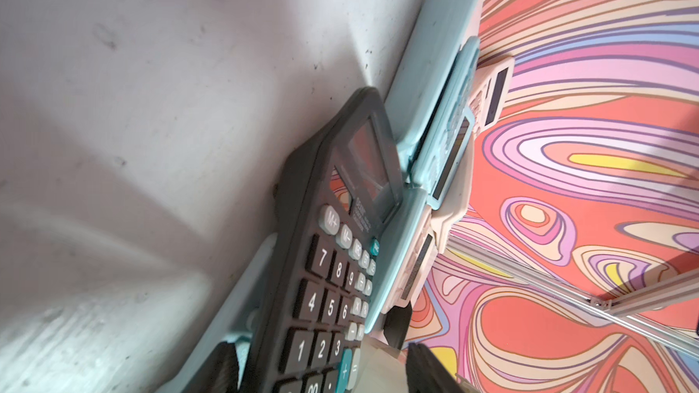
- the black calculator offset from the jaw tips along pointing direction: 0.050 m
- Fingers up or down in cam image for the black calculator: Up
